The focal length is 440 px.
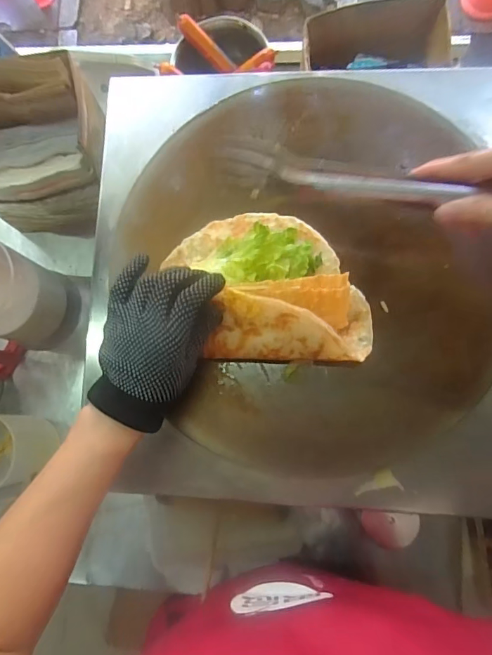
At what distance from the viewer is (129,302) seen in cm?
34.3

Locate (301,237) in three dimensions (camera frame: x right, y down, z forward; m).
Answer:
(0.053, -0.084, 0.424)

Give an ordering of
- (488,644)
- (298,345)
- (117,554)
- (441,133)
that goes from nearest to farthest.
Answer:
(488,644) < (298,345) < (441,133) < (117,554)

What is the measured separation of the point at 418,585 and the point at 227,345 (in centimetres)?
50.1

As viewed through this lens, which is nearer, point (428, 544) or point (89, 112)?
point (89, 112)

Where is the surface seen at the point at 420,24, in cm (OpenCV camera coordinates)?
(22.3, -38.6, 59.0)

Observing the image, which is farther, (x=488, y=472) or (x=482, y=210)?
(x=488, y=472)

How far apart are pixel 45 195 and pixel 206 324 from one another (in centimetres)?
34.6

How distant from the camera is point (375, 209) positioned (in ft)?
1.421

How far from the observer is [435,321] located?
405 mm

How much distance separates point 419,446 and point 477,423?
74mm

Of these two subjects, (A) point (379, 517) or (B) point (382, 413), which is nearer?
(B) point (382, 413)

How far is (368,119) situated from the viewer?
1.482 feet

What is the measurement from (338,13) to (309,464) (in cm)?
56.3

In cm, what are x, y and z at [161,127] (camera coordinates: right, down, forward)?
(-9.7, -22.7, 51.4)

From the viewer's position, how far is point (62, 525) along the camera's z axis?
1.004ft

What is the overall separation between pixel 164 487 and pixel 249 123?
382mm

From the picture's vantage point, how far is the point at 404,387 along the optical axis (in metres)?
0.393

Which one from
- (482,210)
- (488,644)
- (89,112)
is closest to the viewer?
(488,644)

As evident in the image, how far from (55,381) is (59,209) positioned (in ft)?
0.809

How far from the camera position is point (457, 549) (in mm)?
587

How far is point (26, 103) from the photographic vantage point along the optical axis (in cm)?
50.1

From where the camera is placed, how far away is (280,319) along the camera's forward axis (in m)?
0.367
